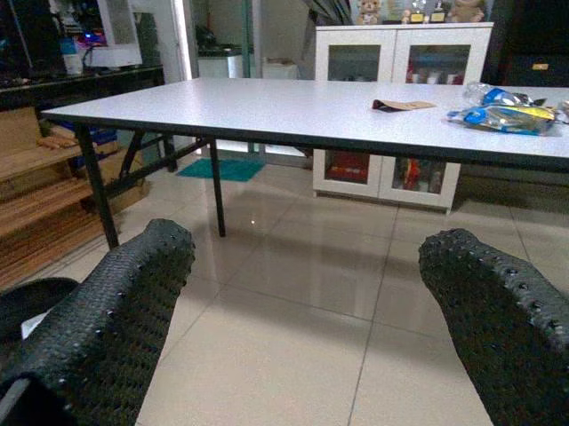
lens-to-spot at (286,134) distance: 25.2 inches.
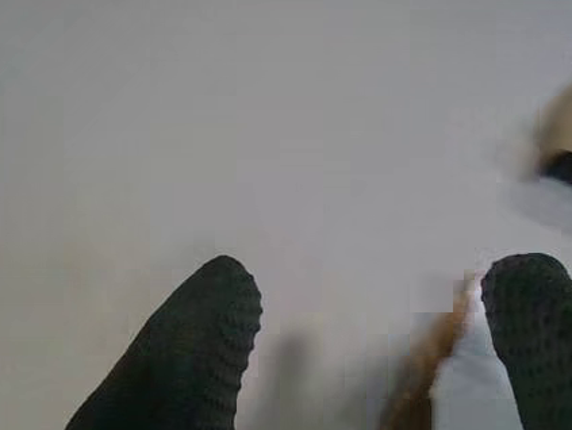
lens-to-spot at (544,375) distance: 3.0 inches.
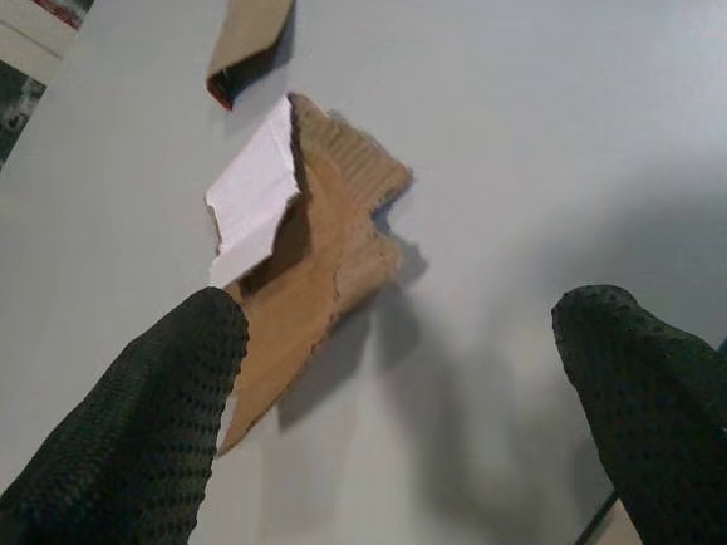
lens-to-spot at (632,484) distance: 2.9 inches.
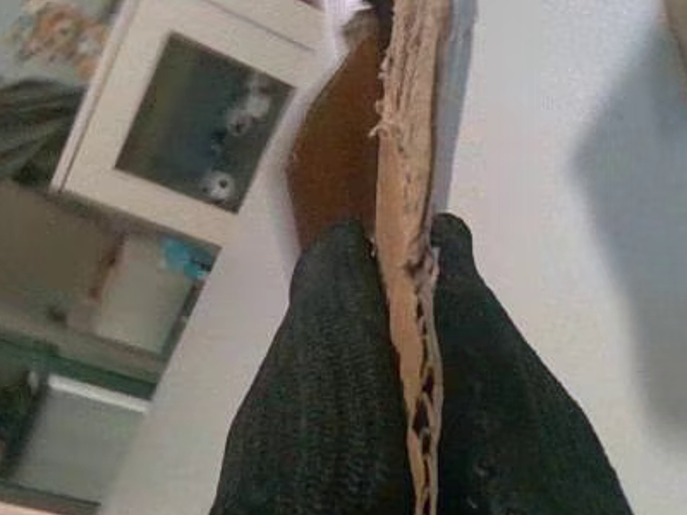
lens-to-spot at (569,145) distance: 9.2 inches.
